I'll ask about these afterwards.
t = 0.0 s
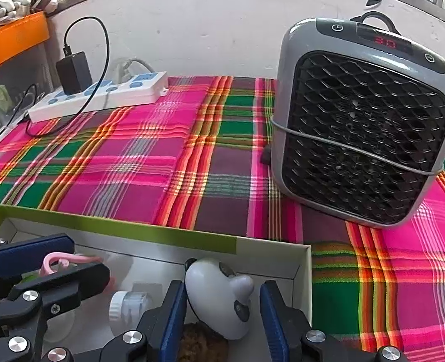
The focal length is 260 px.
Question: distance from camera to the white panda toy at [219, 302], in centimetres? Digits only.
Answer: 10.4

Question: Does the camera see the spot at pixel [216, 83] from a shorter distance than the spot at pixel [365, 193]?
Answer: no

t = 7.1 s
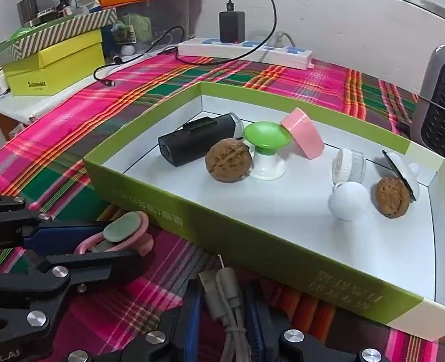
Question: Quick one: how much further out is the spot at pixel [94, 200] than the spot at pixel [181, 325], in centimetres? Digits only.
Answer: 9.5

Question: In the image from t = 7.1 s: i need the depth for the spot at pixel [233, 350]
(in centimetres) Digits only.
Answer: 9.3

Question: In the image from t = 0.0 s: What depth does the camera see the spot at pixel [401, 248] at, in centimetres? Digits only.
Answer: 15.3

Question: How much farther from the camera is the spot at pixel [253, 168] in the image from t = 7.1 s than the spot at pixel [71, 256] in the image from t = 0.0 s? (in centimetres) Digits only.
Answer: 5.8

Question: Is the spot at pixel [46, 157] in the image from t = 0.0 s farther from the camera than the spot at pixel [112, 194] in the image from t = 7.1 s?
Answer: yes

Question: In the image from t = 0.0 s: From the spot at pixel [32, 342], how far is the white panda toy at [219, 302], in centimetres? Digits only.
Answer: 8.0

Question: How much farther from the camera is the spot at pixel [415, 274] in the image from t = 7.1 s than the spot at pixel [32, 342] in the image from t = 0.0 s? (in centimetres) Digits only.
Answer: 6.2

